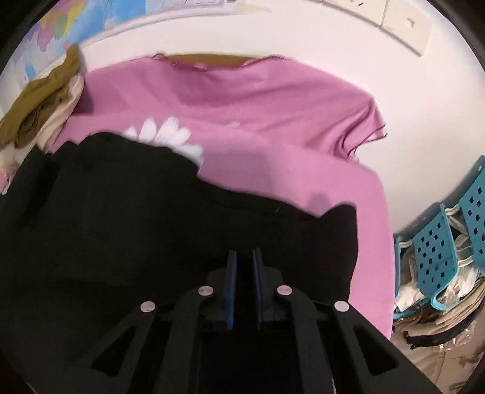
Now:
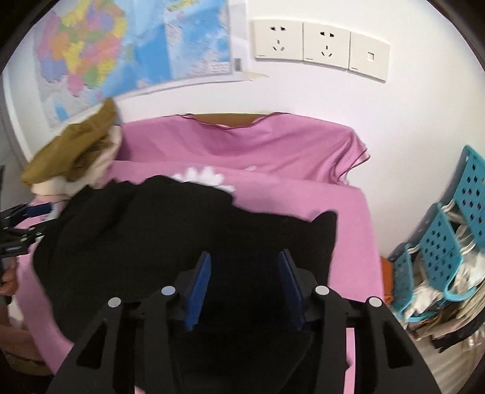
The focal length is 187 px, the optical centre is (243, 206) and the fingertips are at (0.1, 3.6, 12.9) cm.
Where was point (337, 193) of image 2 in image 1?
[348, 174]
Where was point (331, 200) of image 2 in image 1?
[341, 183]
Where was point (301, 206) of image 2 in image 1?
[298, 185]
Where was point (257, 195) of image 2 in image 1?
[237, 162]
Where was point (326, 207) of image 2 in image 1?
[335, 193]
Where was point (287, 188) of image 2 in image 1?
[280, 156]
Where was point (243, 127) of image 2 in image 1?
[228, 69]
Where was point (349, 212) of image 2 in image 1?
[365, 203]
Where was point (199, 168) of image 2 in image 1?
[161, 119]
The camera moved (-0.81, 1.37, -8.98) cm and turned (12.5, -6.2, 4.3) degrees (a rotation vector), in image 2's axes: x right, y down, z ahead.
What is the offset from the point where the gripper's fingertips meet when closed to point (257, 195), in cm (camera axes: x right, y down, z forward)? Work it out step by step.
Match in image 1: (237, 162)
Lens distortion: small
With the camera's turn undone = (237, 162) rotated by (-12.5, 6.2, -4.3) degrees = (256, 203)
Parallax in y = 203 - 195 = 8 px, too small to triangulate
Estimated depth ~ 26.2 cm
Right of the camera = (x - centre x) * depth / focal length = (257 - 243) * 26.2 / 187 = 2.0 cm
Down from the camera = (y - centre y) * depth / focal length = (195 - 206) * 26.2 / 187 = -1.5 cm
Offset = (right, down, depth) - fingertips = (2.0, -1.5, 26.2) - (0.1, 3.6, 12.9) = (1.9, -5.1, 13.3) cm
Would the fingertips close on that exact spot? no
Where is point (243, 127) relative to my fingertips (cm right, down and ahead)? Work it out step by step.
Match in image 1: (228, 69)
Lens distortion: too large to triangulate
Estimated depth ~ 32.5 cm
Right of the camera ~ 0.1 cm
Down from the camera ~ -14.7 cm
Offset = (right, down, depth) - fingertips = (0.1, -14.7, 32.5) - (0.1, 3.6, 12.9) = (0.0, -18.3, 19.6) cm
Would the fingertips close on that exact spot? no
